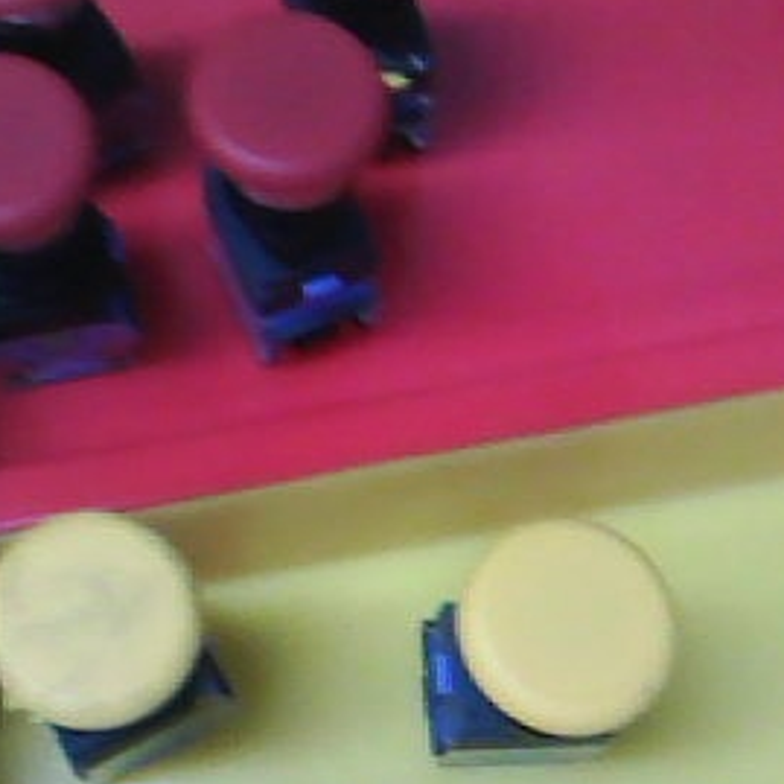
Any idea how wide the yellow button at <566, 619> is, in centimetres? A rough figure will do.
4

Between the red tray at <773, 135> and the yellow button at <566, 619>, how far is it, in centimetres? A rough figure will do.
18

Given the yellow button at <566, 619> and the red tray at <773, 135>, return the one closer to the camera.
yellow button

